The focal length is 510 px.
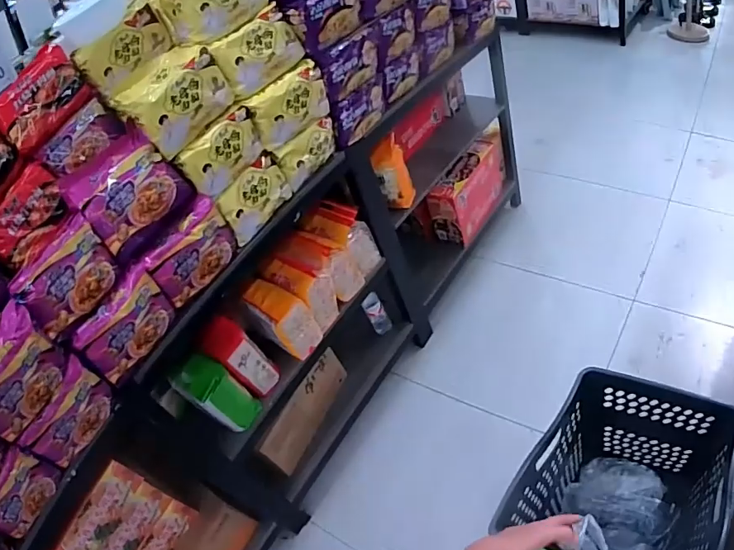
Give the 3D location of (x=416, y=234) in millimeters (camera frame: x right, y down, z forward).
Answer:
(192, -158, 1973)

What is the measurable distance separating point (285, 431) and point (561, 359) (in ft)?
2.922

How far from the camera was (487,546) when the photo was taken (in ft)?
1.568

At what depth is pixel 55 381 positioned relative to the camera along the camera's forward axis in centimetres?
77.5

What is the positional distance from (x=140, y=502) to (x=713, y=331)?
1.859 meters

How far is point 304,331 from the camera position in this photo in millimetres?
1291

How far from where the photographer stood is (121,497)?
1.056m

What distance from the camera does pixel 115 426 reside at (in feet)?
3.092

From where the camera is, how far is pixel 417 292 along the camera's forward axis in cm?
176.3

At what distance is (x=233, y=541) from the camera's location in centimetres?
127.9

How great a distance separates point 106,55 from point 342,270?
2.629ft

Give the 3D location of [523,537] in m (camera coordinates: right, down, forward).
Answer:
(0.155, 0.291, 0.485)

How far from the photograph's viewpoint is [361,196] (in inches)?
52.62

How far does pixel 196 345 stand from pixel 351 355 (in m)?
0.664

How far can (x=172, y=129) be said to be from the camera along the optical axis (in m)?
0.906

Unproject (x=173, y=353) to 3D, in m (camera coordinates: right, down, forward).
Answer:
(-0.426, 0.165, 1.037)

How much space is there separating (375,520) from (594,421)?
0.684 m

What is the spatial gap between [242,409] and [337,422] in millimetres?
421
